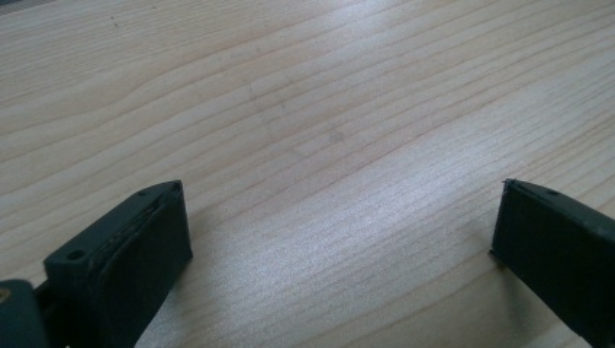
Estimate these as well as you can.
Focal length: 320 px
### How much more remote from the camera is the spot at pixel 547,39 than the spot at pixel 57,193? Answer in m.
0.029 m.

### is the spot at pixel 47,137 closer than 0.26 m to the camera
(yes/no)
Yes.

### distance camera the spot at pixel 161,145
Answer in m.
0.115 m.

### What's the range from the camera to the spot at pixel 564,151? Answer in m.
0.111 m.

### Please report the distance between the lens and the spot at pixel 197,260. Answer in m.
0.097 m.

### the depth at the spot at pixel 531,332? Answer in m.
0.087 m.

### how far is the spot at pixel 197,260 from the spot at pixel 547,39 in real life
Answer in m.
0.167 m.

